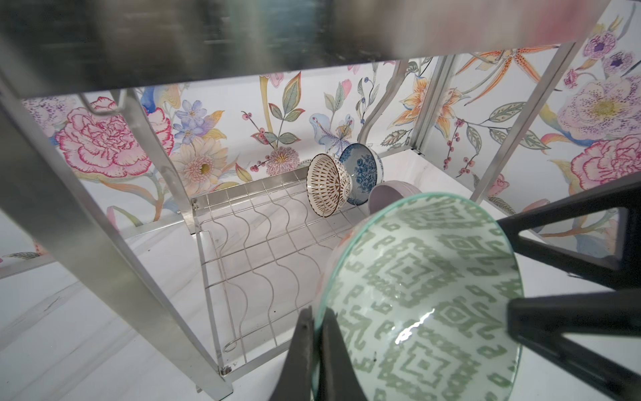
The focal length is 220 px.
Question: Is distance camera to the surface at (373,322) smaller than 0.24 m? Reply YES or NO.
Answer: YES

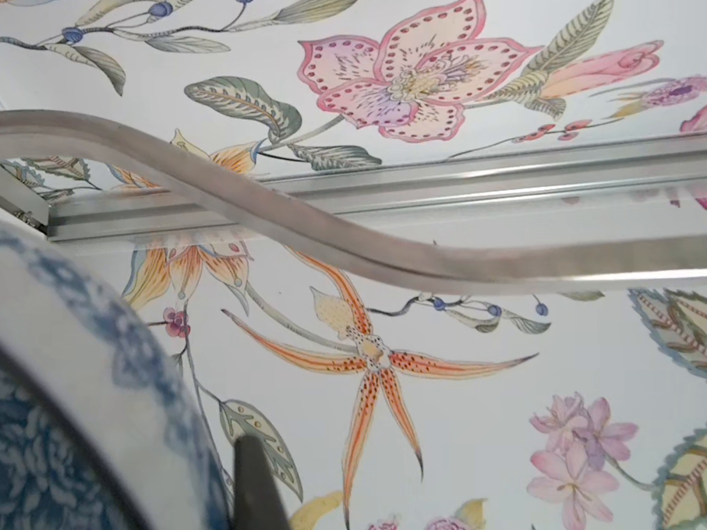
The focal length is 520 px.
Question: Is distance camera to the surface at (412,408) smaller than 0.3 m? Reply YES or NO.
Answer: NO

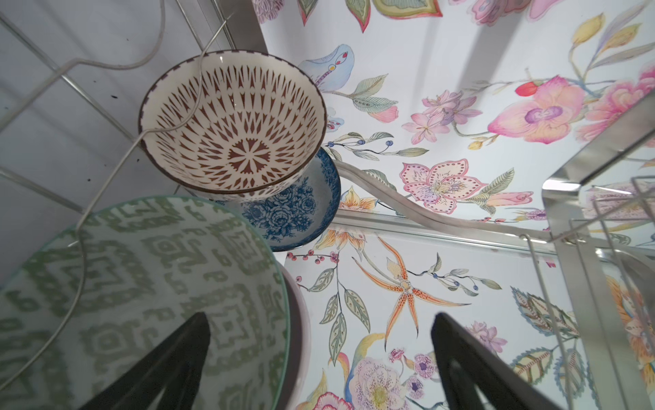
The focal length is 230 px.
Question: Is distance camera to the surface at (310,301) smaller than 0.3 m? Reply YES or NO.
Answer: NO

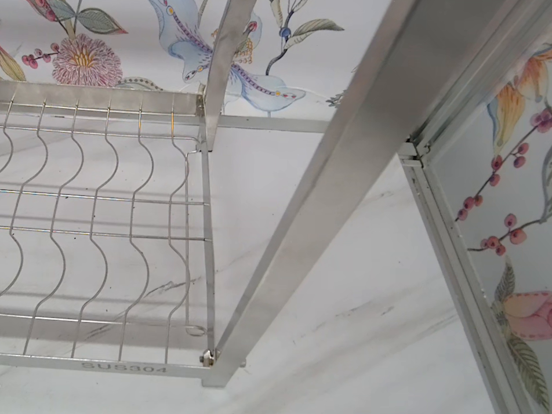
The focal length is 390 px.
Question: Is distance camera to the surface at (404,30) smaller than 0.06 m? Reply YES or NO.
Answer: NO

